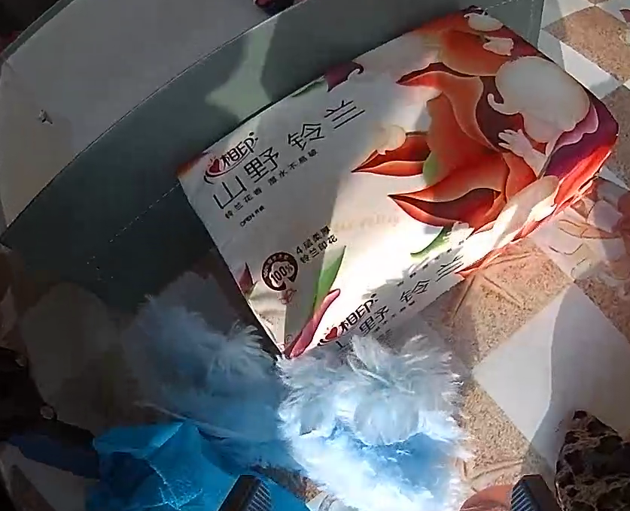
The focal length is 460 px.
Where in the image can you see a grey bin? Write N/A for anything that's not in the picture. (264,29)
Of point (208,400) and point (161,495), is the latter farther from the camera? no
